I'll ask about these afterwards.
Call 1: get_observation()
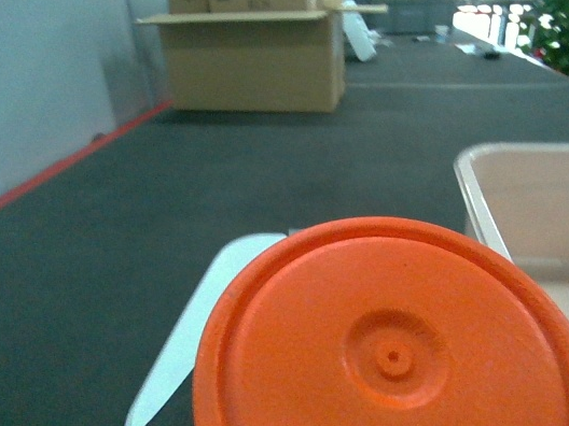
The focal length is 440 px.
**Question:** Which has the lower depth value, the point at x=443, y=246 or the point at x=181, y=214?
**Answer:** point at x=443, y=246

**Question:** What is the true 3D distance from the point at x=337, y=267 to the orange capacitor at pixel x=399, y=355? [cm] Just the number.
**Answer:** 1.6

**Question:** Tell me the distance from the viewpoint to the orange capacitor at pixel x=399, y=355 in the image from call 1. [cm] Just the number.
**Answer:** 6.4

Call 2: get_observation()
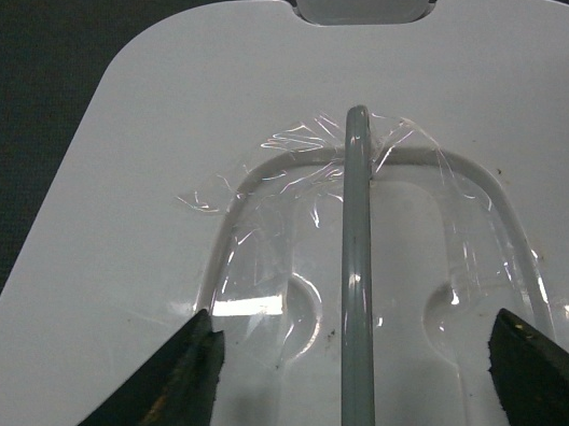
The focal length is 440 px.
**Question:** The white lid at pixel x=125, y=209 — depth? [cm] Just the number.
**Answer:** 15.5

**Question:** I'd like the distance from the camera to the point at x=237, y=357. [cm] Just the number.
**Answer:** 12.1

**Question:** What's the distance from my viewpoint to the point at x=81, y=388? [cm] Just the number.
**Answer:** 12.2

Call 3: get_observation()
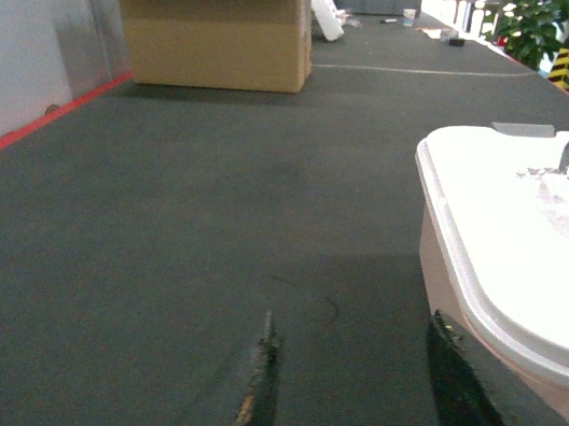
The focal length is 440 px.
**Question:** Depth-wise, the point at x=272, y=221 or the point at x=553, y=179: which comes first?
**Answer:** point at x=553, y=179

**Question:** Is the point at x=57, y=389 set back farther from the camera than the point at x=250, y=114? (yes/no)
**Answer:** No

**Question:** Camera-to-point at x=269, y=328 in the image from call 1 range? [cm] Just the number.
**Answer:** 6.5

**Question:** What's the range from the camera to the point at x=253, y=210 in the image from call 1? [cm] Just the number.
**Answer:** 69.5

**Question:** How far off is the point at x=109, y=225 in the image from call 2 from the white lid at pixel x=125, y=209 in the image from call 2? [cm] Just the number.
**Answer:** 0.8

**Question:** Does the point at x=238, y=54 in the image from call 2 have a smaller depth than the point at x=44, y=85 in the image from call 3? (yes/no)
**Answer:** Yes

